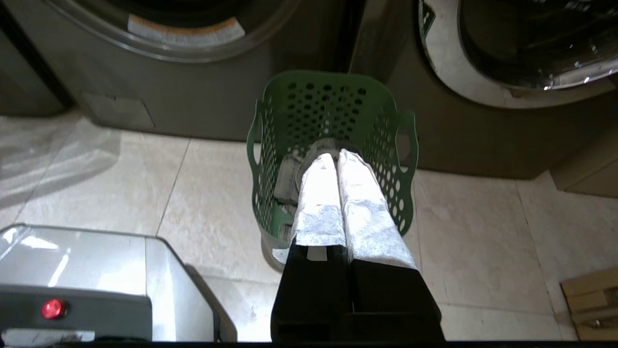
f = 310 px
[request] I want to know how far the laundry at (287, 179) is from the camera. Measure in centimeters.
[reply] 83.8
[request] How far back from the lens is the cardboard box at (594, 299)? Measure in centimeters.
[reply] 72.9
[request] Figure out whether pixel (67, 256) or the basket at (333, 102) is nearer the camera.
[reply] pixel (67, 256)
[request] Checking: how far is pixel (431, 22) from my camera right now? Measure in centimeters.
[reply] 55.9
[request] Tell which is farther away: pixel (115, 56) or pixel (1, 271).
[reply] pixel (115, 56)
[request] How far is it from the cardboard box at (594, 299) over to the laundry at (287, 179)? Measure in centimeters.
[reply] 79.7
[request] From this vantage point, how far off is pixel (276, 21)? Measure in centimeters.
[reply] 63.5
[request] Range to pixel (124, 200)? Measure in centimeters.
[reply] 82.1
